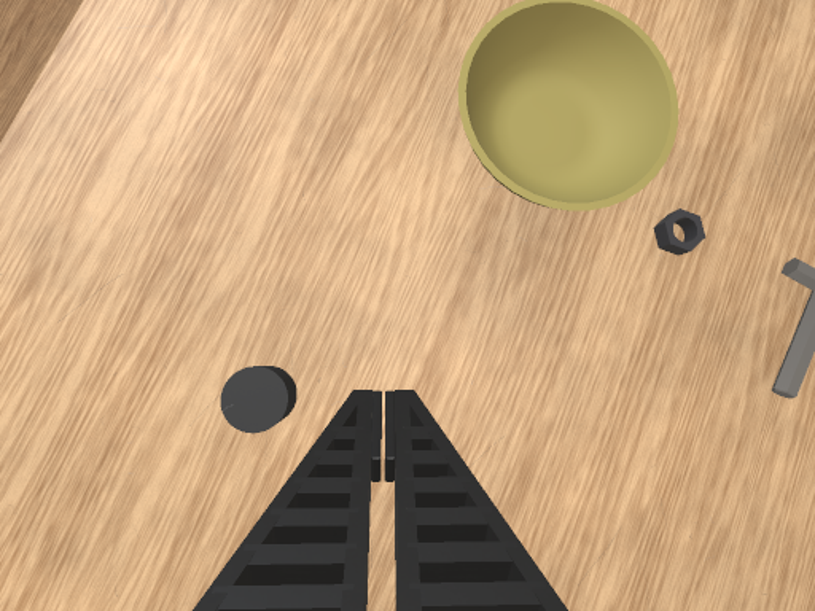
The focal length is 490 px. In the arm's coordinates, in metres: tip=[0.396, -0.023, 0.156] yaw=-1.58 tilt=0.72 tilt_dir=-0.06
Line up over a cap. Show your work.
Cap: at (258, 398)
Spot straight below the gripper: (375, 385)
Error right in the picture ≈ -0.040 m
Error up in the picture ≈ -0.003 m
Picture right, in the arm's axes = (cos(yaw), sin(yaw)) = (cos(-1.58), sin(-1.58)) = (-0.009, -1.000)
Picture up, in the arm's axes = (-sin(yaw), cos(yaw)) = (1.000, -0.009)
Move = error right · picture right + error up · picture up = -0.040 · (-0.009, -1.000) + (-0.003) · (1.000, -0.009) = (-0.003, 0.040) m
Target = tip + move = (0.396, -0.023) + (-0.003, 0.040) = (0.393, 0.017) m
Length of the move = √((-0.003)² + 0.040²) = 0.040 m
Lined up before the move (within 0.02 m)? 0.040 ≥ 0.02, so no
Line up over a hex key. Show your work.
Hex key: at (801, 336)
Spot straight below the gripper: (375, 385)
Error right in the picture ≈ 0.178 m
Error up in the picture ≈ 0.021 m
Picture right, in the arm's axes = (cos(yaw), sin(yaw)) = (cos(-1.58), sin(-1.58)) = (-0.009, -1.000)
Picture up, in the arm's axes = (-sin(yaw), cos(yaw)) = (1.000, -0.009)
Move = error right · picture right + error up · picture up = 0.178 · (-0.009, -1.000) + 0.021 · (1.000, -0.009) = (0.019, -0.178) m
Target = tip + move = (0.396, -0.023) + (0.019, -0.178) = (0.415, -0.201) m
Length of the move = √(0.019² + (-0.178)²) = 0.179 m
Lined up before the move (within 0.02 m)? 0.179 ≥ 0.02, so no
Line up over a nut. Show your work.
Nut: at (688, 229)
Spot straight below the gripper: (375, 385)
Error right in the picture ≈ 0.132 m
Error up in the picture ≈ 0.066 m
Picture right, in the arm's axes = (cos(yaw), sin(yaw)) = (cos(-1.58), sin(-1.58)) = (-0.009, -1.000)
Picture up, in the arm's axes = (-sin(yaw), cos(yaw)) = (1.000, -0.009)
Move = error right · picture right + error up · picture up = 0.132 · (-0.009, -1.000) + 0.066 · (1.000, -0.009) = (0.065, -0.133) m
Target = tip + move = (0.396, -0.023) + (0.065, -0.133) = (0.461, -0.156) m
Length of the move = √(0.065² + (-0.133)²) = 0.148 m
Lined up before the move (within 0.02 m)? 0.148 ≥ 0.02, so no
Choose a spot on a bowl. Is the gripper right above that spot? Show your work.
Bowl: at (567, 104)
Spot straight below the gripper: (375, 385)
Error right in the picture ≈ 0.081 m
Error up in the picture ≈ 0.119 m
Picture right, in the arm's axes = (cos(yaw), sin(yaw)) = (cos(-1.58), sin(-1.58)) = (-0.009, -1.000)
Picture up, in the arm's axes = (-sin(yaw), cos(yaw)) = (1.000, -0.009)
Move = error right · picture right + error up · picture up = 0.081 · (-0.009, -1.000) + 0.119 · (1.000, -0.009) = (0.118, -0.082) m
Target = tip + move = (0.396, -0.023) + (0.118, -0.082) = (0.514, -0.105) m
Length of the move = √(0.118² + (-0.082)²) = 0.144 m
Lined up (within 0.02 m)? 0.144 ≥ 0.02, so no
